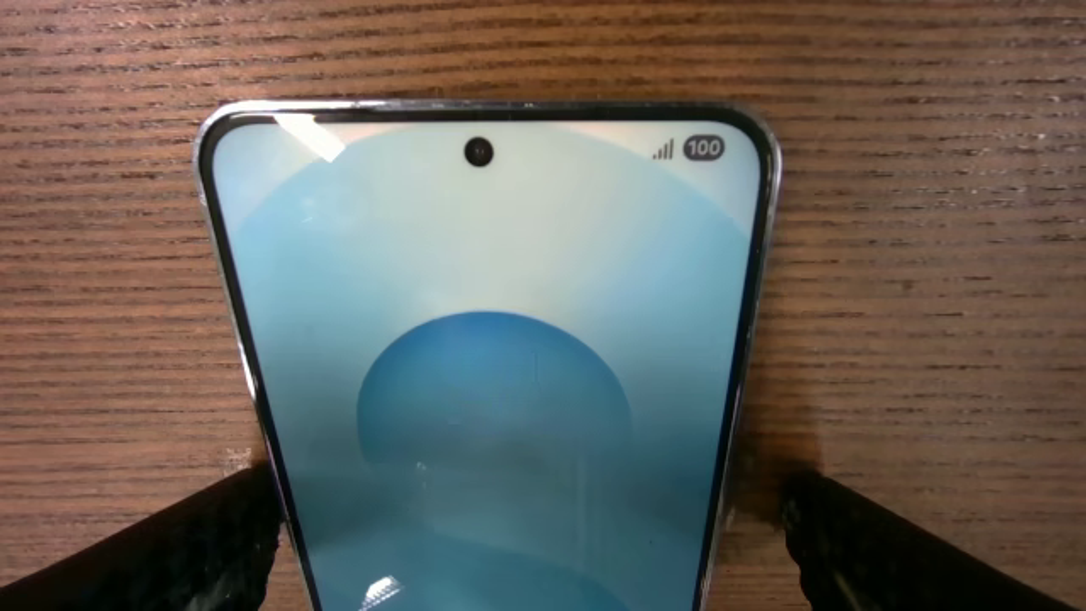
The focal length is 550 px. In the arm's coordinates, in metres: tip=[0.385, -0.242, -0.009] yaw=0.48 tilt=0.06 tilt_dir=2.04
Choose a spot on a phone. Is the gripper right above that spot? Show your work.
Phone: at (511, 374)
Spot straight below the gripper: (538, 501)
Offset right in the image ~ -0.004 m
Offset up in the image ~ 0.029 m
Image right, in the arm's axes = (cos(yaw), sin(yaw)) = (cos(0.48), sin(0.48)) = (0.887, 0.462)
Image up, in the arm's axes = (-sin(yaw), cos(yaw)) = (-0.462, 0.887)
Move = offset right * image right + offset up * image up = -0.004 * (0.887, 0.462) + 0.029 * (-0.462, 0.887) = (-0.017, 0.024) m
Target = tip + move = (0.385, -0.242) + (-0.017, 0.024) = (0.368, -0.218) m
Distance to move = sqrt((-0.017)**2 + 0.024**2) = 0.029 m
Lined up (within 0.02 m)? 0.029 >= 0.02, so no
